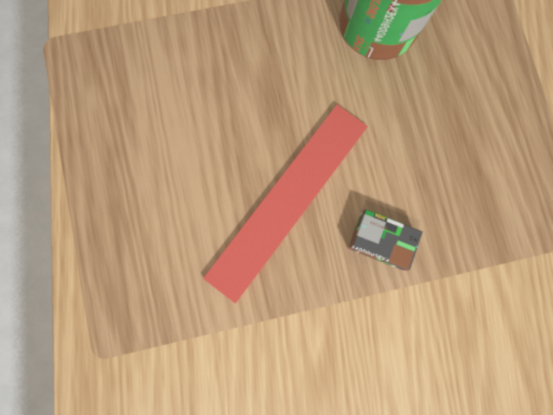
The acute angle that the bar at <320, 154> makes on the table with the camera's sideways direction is 53 degrees.
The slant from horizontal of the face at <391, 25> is 90 degrees.
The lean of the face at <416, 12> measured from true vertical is 0 degrees.
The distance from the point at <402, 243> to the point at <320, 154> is 10 centimeters.
